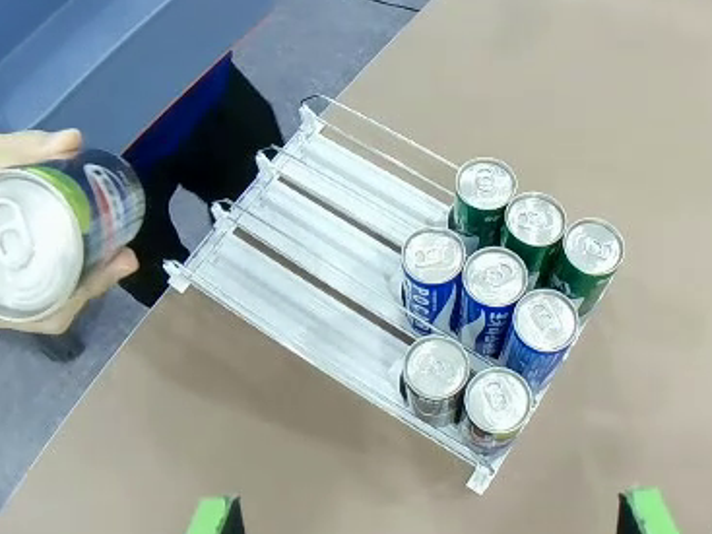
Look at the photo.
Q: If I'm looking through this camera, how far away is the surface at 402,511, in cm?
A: 60.6
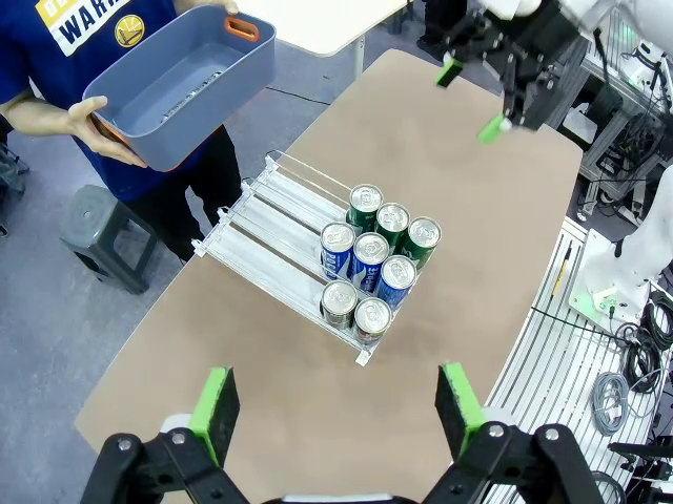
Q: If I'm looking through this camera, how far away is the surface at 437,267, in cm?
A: 69.0
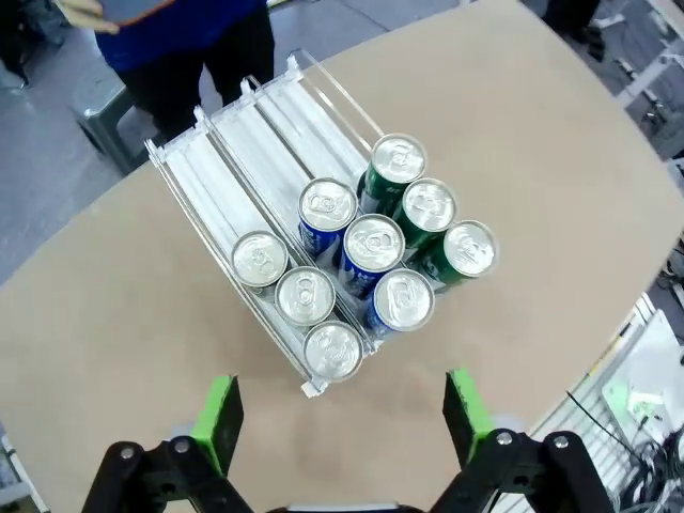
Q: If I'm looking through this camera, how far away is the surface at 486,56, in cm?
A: 55.9
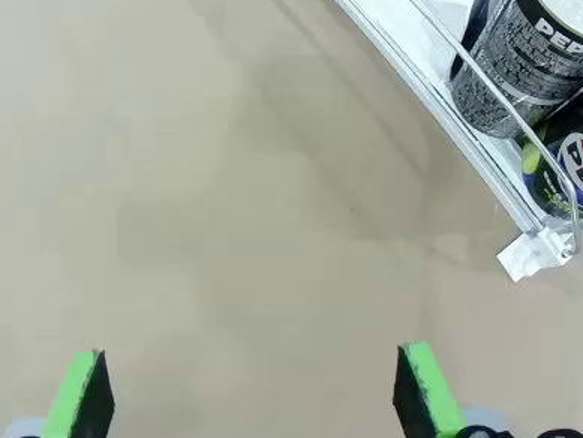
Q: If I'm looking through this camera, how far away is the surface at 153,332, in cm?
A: 26.3
